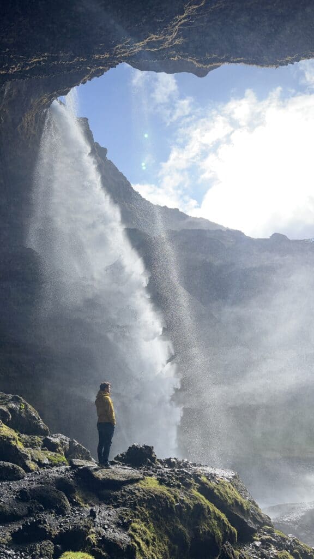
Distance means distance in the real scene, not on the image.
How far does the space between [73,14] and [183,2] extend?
5.18 meters

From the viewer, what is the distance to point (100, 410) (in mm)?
10609

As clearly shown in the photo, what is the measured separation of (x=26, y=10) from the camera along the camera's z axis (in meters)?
14.9

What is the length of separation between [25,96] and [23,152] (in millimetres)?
8679

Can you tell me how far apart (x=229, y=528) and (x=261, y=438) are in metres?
50.6

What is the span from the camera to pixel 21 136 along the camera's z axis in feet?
118

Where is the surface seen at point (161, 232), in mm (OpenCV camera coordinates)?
(968, -9850, 74875)

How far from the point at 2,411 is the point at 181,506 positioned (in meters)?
8.60

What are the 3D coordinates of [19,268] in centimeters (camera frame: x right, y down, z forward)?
(-1544, -125, 4022)

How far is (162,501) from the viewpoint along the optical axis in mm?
9820

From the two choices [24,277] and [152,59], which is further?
[24,277]

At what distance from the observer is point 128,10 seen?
1644 centimetres

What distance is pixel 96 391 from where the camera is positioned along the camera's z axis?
39.6 meters

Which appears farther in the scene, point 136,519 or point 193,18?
point 193,18

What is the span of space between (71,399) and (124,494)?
27789 mm

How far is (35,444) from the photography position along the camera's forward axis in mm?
13758

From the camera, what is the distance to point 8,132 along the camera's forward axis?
3362 centimetres

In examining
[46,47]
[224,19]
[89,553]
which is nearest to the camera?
[89,553]

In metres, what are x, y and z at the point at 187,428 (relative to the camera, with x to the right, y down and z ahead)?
(4.51, 21.77, 52.53)

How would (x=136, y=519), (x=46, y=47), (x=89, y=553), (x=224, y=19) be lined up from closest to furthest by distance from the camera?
(x=89, y=553)
(x=136, y=519)
(x=46, y=47)
(x=224, y=19)

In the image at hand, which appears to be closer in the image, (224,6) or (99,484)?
(99,484)

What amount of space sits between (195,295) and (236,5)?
5105 cm

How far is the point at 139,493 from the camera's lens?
9.60 meters
